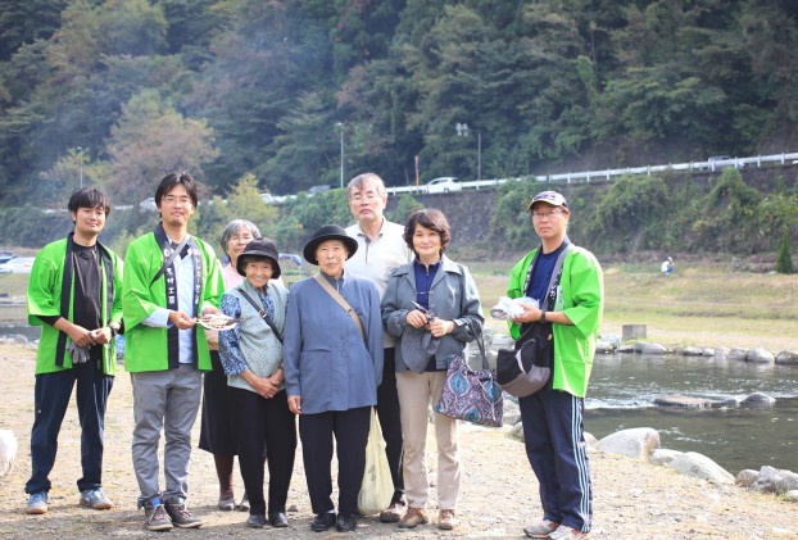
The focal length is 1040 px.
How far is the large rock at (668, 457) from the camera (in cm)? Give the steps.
Opposite edges: (649, 461), (682, 452)
Physical span: about 27.8 cm
Span in the image = sqrt((682 - 649)^2 + (461 - 452)^2) = 34 px
Depth = focal length * physical span / span in the image = 1040 * 27.8 / 34 = 850.4 cm
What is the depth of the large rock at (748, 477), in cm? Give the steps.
Opposite edges: (735, 478), (758, 478)
Physical span: about 17.8 cm
Span in the image = 758 - 735 = 23 px
Depth = focal length * physical span / span in the image = 1040 * 17.8 / 23 = 804.9 cm
